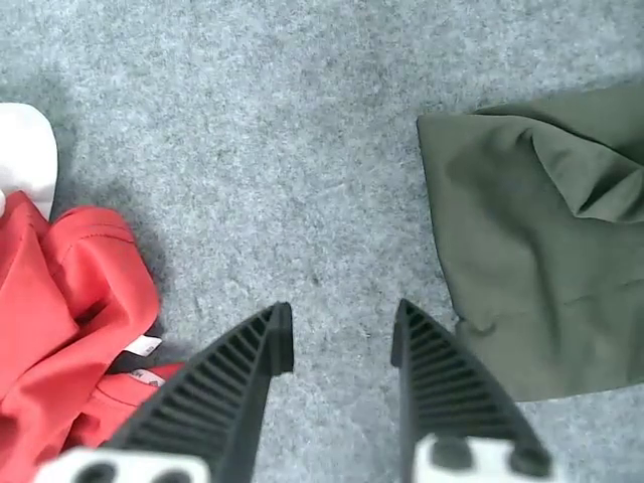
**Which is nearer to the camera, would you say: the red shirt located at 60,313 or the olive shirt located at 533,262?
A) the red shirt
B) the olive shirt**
A

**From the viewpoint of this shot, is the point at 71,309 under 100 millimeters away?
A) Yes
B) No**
B

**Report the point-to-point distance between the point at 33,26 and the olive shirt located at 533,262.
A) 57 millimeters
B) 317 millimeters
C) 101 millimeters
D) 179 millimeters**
B

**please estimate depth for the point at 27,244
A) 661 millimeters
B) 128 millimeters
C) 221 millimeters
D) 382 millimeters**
C

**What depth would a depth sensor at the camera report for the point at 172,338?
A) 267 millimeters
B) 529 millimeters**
A

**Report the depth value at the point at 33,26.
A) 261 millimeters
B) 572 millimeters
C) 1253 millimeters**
A

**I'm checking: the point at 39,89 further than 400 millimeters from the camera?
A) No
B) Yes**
A

